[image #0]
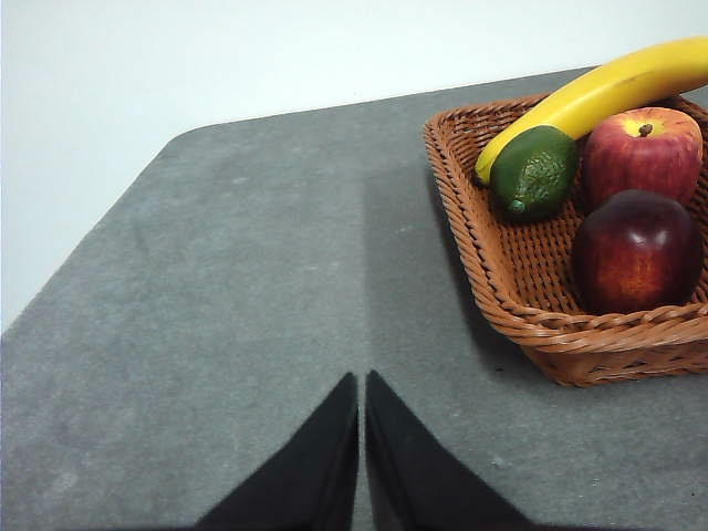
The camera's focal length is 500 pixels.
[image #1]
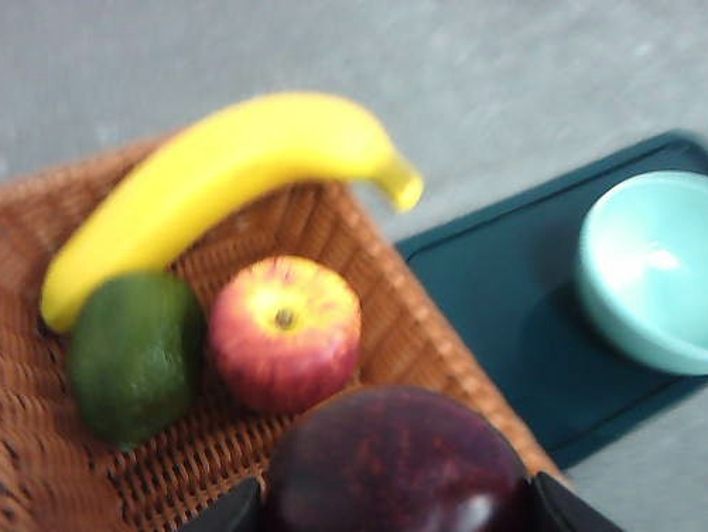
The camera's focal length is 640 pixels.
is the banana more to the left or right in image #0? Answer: right
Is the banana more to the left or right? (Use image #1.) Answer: left
